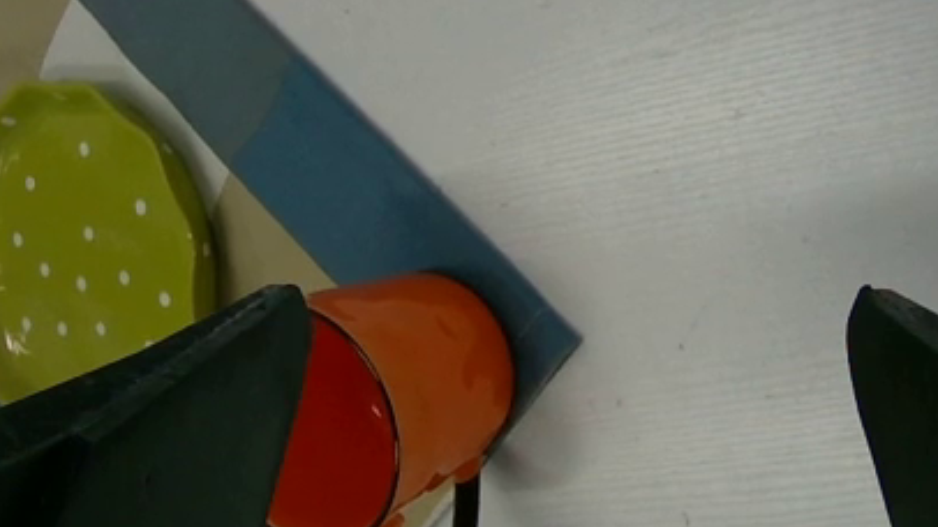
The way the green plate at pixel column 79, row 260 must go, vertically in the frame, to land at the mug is down.
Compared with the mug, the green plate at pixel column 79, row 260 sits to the left in the photo.
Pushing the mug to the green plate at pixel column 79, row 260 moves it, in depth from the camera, farther
